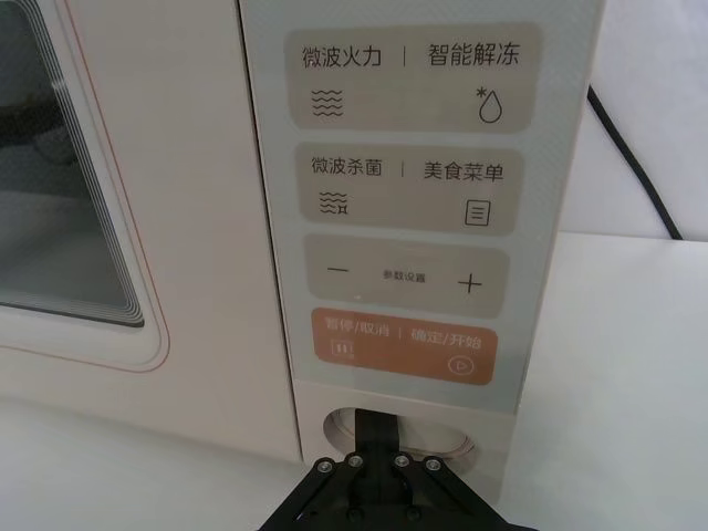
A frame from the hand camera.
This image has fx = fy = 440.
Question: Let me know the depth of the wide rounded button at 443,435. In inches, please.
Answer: Somewhere near 6.5 in.

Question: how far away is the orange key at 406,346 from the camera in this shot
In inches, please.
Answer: It's about 5.4 in away.

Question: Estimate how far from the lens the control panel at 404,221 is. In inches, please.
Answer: Depth: 4.6 in.

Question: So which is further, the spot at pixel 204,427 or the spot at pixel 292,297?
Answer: The spot at pixel 204,427.

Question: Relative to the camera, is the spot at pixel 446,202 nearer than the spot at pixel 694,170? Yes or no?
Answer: yes

